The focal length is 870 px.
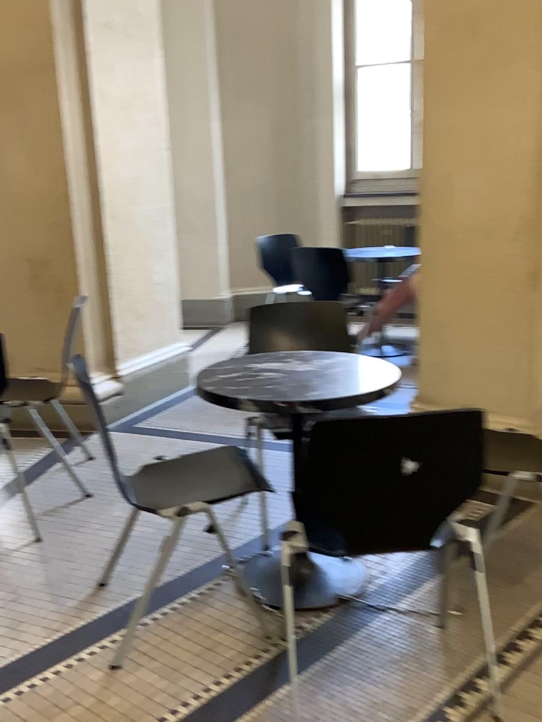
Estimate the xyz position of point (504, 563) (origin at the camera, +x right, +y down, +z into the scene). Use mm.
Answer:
(797, 692, 2931)

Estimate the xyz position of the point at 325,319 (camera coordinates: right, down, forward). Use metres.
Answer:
(0.22, -0.16, 3.47)

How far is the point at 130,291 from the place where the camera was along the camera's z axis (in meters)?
4.93

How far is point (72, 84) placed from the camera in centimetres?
442

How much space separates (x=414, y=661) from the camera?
2378 mm

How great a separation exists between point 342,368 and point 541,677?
1.07 meters

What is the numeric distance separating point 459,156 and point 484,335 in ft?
2.40

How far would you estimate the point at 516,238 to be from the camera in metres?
3.40

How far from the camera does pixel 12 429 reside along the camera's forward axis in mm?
4552

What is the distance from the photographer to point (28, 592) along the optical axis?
286 cm

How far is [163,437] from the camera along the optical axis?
447 cm

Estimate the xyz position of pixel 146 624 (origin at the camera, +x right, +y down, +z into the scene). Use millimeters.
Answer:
(-375, 794, 2584)

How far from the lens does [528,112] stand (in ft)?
10.8

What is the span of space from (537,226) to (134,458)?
2054 mm

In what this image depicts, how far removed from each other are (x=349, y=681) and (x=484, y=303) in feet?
5.88

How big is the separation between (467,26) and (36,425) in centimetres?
285

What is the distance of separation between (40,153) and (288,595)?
2981mm

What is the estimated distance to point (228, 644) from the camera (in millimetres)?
2507
